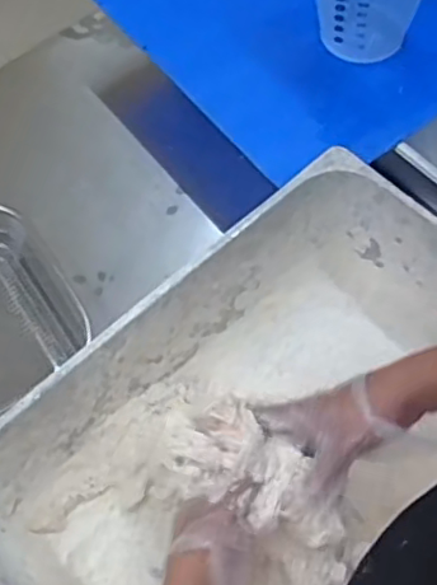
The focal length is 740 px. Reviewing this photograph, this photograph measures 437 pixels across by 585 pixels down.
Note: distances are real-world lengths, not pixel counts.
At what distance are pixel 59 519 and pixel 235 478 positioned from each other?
216 mm

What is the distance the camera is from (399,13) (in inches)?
33.86

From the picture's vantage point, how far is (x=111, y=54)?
3.386 feet

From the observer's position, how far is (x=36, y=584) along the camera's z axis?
0.673m

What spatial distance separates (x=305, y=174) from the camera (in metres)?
0.762

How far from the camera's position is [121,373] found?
725 mm

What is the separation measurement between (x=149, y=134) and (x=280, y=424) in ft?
1.631

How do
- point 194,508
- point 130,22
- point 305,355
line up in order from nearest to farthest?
point 194,508, point 305,355, point 130,22

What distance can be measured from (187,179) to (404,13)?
0.327m

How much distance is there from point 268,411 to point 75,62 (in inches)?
24.93

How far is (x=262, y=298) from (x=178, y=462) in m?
0.268

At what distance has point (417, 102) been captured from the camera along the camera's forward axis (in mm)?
943

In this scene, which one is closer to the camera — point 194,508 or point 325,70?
point 194,508

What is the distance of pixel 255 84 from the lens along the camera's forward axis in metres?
0.876

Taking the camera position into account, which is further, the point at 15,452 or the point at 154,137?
the point at 154,137

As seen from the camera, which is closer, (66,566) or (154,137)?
(66,566)

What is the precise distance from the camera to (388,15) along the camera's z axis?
0.853 meters

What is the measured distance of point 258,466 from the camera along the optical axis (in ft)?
2.046

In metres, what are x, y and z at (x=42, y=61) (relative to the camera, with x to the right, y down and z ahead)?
(-0.242, -0.318, 1.045)

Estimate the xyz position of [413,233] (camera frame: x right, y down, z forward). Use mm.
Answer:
(201, -61, 748)

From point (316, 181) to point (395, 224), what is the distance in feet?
0.308

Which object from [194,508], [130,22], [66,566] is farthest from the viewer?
[130,22]

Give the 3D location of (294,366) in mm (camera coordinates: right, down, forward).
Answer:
(84, 83, 810)
